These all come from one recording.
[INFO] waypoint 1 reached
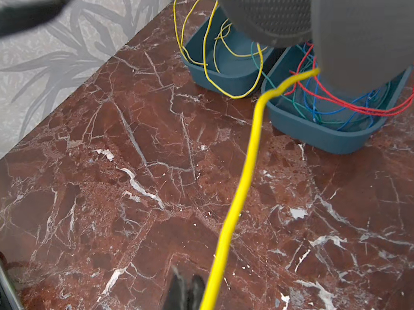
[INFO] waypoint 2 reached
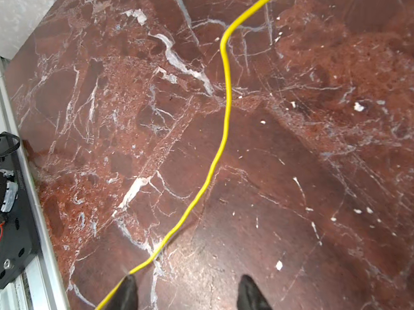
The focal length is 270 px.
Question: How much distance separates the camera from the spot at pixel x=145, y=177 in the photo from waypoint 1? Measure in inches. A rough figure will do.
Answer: 18 inches

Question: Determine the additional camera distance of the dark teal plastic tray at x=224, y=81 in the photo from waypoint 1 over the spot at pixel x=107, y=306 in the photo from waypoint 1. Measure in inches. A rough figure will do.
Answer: 3 inches

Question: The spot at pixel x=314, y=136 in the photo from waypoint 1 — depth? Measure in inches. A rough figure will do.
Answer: 15 inches

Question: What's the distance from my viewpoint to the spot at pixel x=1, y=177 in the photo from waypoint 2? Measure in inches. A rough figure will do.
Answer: 13 inches

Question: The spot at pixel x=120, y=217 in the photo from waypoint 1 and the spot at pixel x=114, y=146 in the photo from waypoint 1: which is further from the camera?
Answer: The spot at pixel x=114, y=146 in the photo from waypoint 1

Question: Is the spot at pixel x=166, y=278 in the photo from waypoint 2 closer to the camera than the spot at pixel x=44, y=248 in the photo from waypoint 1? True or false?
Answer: True

